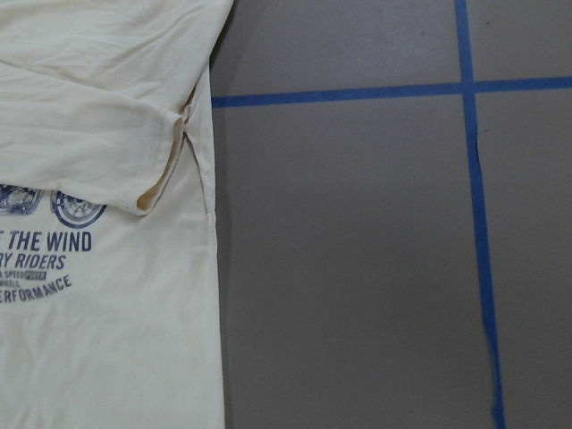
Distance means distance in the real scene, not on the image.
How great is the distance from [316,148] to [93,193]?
0.630ft

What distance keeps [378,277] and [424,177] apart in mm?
89

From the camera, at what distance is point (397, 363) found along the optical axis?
0.31m

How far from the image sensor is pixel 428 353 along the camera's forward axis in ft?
1.02

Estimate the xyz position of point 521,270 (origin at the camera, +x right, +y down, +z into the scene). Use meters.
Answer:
(0.178, 0.044, 0.314)

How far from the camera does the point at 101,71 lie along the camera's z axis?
371 millimetres

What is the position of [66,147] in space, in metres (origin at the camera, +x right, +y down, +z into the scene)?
(-0.192, -0.058, 0.359)

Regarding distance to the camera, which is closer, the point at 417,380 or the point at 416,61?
the point at 417,380

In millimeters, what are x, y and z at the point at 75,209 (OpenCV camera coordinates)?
(-181, -3, 353)

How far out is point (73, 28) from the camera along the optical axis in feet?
1.25

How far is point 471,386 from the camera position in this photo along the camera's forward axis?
1.000 ft

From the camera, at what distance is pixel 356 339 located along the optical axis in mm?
318

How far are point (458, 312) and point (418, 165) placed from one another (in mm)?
118

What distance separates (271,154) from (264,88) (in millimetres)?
59

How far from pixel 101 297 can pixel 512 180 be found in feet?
1.13

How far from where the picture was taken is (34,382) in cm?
33.4

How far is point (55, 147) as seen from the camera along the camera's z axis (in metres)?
0.36

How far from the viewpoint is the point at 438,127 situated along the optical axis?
1.104 feet

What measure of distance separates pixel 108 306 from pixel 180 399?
3.73 inches

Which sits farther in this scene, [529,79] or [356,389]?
[529,79]

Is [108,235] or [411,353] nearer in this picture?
[411,353]
